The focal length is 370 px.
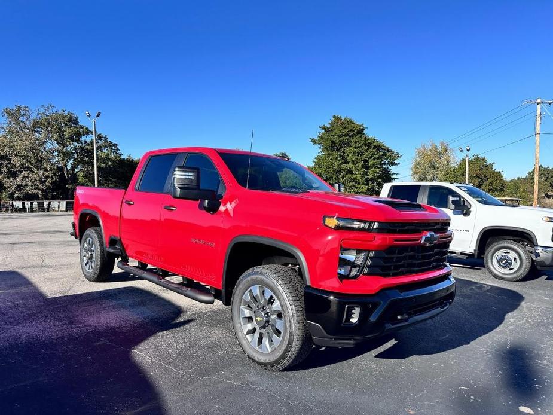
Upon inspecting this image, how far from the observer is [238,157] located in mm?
4078

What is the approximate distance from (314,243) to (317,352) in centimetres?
133

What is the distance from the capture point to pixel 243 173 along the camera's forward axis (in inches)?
150

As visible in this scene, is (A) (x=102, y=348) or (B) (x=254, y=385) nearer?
(B) (x=254, y=385)

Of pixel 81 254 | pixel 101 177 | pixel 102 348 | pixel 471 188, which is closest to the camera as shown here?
pixel 102 348

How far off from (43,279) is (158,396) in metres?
4.48

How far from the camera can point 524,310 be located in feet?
16.6

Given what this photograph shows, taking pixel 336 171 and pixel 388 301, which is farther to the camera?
pixel 336 171

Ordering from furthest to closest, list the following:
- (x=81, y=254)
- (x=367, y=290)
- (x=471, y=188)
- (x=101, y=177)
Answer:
1. (x=101, y=177)
2. (x=471, y=188)
3. (x=81, y=254)
4. (x=367, y=290)

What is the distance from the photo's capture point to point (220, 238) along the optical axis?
343 cm

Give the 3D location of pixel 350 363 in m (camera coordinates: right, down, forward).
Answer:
(0.65, 1.37, 3.27)

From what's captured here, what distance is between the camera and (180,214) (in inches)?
153

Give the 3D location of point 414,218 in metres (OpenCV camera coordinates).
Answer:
(1.11, 0.09, 2.99)

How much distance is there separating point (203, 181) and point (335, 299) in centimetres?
203

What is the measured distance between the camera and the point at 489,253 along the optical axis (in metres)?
7.17

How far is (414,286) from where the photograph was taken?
304 cm

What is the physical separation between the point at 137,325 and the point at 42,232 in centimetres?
1195

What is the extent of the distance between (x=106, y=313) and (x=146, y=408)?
2252 mm

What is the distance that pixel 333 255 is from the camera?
2.69m

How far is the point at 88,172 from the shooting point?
140ft

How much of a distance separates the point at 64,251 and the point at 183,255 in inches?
265

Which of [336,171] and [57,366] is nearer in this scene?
[57,366]

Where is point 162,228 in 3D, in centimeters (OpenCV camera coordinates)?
(-127, 24, 414)
